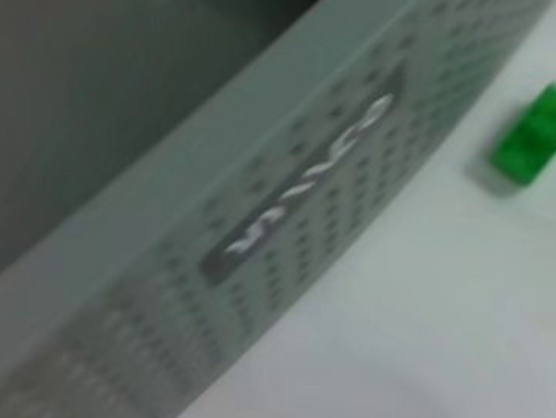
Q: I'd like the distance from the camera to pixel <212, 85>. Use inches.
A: Approx. 12.2 in
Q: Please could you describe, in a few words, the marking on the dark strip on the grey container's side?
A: Blurry, light-coloured lettering
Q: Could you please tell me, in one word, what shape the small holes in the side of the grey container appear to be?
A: Round
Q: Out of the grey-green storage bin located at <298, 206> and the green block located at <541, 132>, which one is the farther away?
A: The green block
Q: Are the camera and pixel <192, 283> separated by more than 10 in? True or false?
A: False
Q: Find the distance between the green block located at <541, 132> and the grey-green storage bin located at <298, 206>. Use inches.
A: Approx. 5.0 in
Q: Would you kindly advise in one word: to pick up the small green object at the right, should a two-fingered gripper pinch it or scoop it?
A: Pinch
